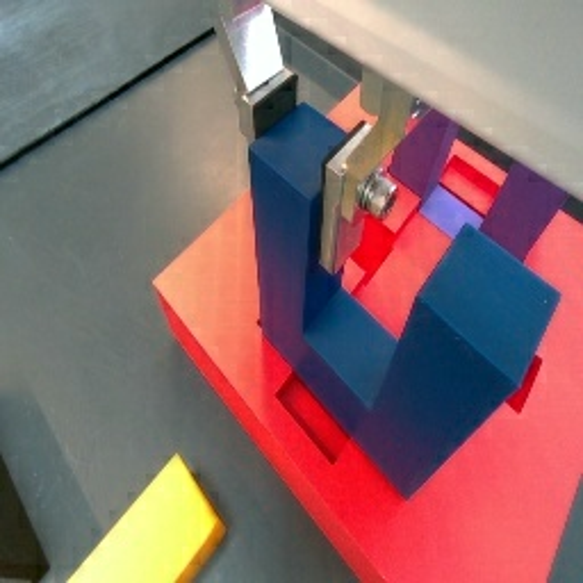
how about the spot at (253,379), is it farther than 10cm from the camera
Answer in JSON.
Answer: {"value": true}
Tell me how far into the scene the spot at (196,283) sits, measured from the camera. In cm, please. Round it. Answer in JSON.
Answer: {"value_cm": 22}
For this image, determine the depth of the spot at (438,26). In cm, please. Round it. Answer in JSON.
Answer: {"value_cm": 6}
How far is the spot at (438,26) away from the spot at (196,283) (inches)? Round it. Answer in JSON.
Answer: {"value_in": 7}
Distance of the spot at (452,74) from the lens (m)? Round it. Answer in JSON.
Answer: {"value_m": 0.06}
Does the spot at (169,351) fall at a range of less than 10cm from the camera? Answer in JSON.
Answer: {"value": false}
